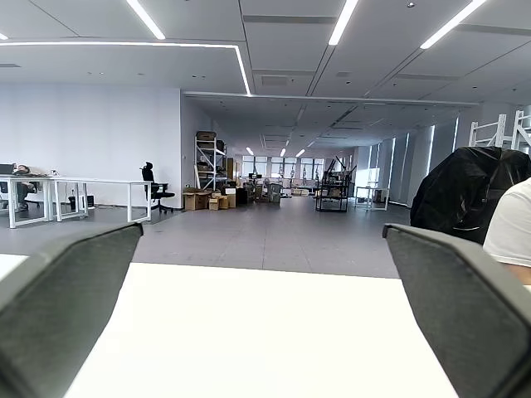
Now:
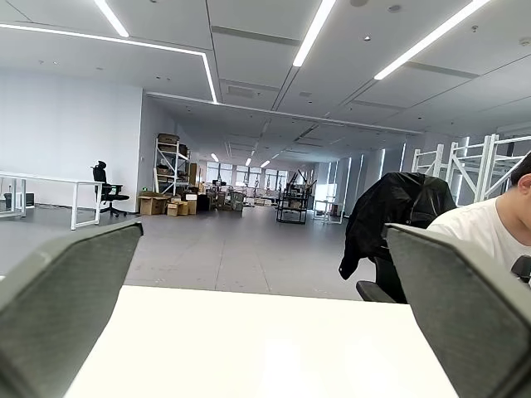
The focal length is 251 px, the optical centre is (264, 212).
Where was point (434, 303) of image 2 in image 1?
on the gripper
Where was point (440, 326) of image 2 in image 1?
on the gripper
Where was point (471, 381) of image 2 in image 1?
on the gripper
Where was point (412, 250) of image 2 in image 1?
on the gripper
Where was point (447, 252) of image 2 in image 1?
on the gripper
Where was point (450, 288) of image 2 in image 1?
on the gripper
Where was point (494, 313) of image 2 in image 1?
on the gripper
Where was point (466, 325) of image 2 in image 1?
on the gripper
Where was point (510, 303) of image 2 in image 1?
on the gripper
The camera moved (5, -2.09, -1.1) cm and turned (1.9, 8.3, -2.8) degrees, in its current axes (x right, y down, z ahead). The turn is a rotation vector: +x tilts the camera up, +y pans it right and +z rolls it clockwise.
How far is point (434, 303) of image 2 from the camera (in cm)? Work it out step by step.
In image 1: it moves with the camera, so can't triangulate
Estimated depth: about 7.0 cm
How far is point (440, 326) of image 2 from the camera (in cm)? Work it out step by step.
In image 1: it moves with the camera, so can't triangulate
Estimated depth: about 6.7 cm
